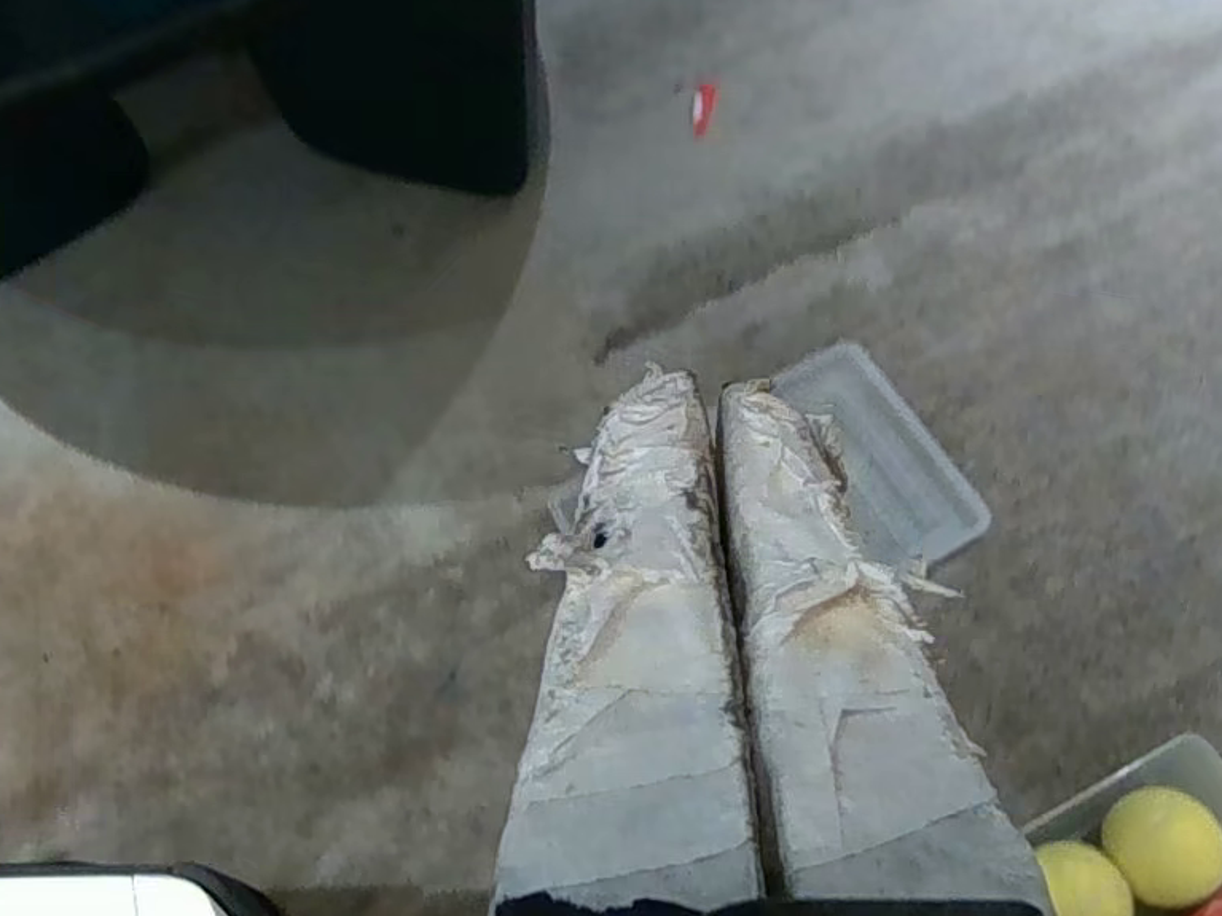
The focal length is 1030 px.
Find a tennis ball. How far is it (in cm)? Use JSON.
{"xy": [1159, 833], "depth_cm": 58.3}
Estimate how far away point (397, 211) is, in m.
0.929
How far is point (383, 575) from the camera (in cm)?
76.7
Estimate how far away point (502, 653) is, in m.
0.731
